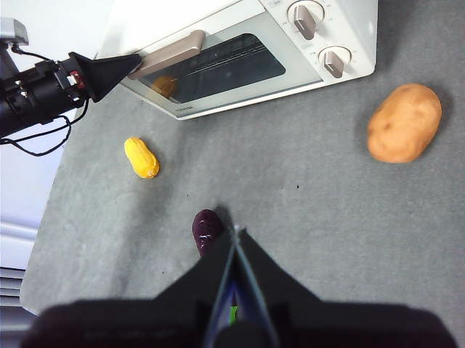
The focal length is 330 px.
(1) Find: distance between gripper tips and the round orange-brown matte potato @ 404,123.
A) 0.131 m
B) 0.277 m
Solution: B
